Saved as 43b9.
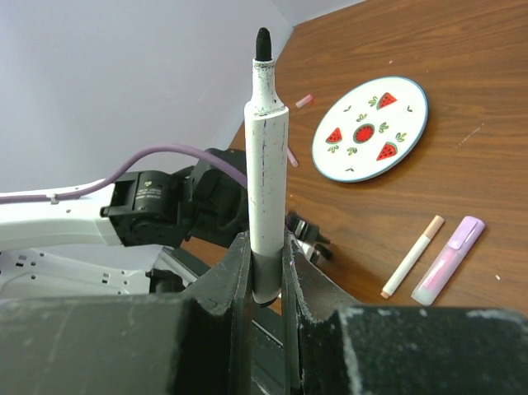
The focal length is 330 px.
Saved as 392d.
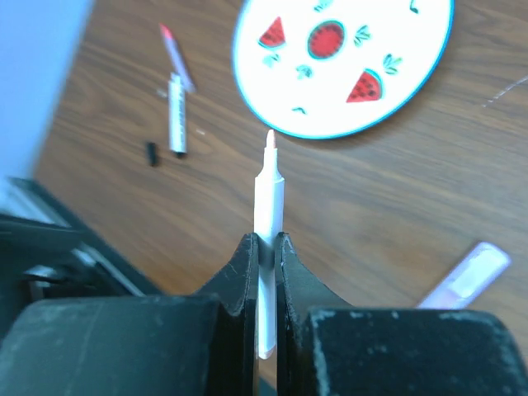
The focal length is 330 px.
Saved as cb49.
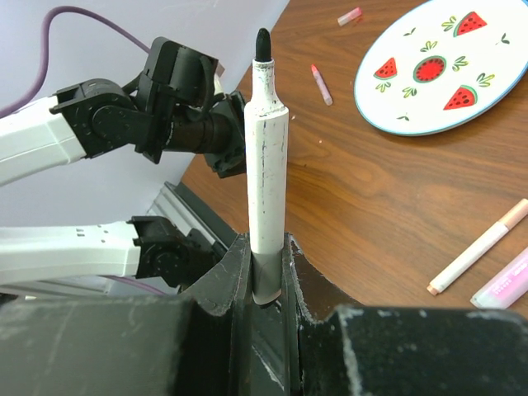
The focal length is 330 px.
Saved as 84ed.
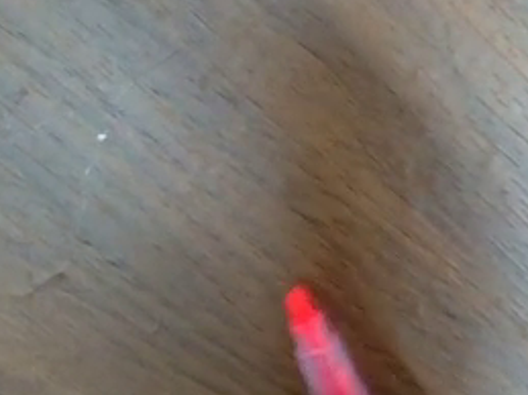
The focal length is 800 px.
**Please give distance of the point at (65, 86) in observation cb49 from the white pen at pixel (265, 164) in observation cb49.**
Somewhere around 62.5 centimeters.

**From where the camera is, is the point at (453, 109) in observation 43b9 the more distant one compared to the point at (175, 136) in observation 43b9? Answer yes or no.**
no

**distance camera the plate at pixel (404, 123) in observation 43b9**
Approximately 50.1 centimeters.

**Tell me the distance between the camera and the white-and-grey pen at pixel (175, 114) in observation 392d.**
Roughly 39.3 centimeters.

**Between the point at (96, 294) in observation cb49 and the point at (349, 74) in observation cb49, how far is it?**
About 69.2 centimeters.

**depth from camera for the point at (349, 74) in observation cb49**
Its depth is about 50.7 centimeters.

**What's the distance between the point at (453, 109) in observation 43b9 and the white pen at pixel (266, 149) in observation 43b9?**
Looks like 46.9 centimeters.

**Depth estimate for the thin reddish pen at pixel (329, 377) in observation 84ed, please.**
The depth is 13.7 centimeters.

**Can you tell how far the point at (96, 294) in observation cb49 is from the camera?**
It's 72.5 centimeters away.

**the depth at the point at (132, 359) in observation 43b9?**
Somewhere near 3.1 centimeters.

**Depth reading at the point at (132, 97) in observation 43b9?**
About 73.0 centimeters from the camera.

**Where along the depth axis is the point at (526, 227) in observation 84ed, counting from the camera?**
Around 13.0 centimeters.

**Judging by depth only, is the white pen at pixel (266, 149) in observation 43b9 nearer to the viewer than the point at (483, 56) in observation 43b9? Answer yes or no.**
yes

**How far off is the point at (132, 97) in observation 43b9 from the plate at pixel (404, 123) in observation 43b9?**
~57.9 centimeters

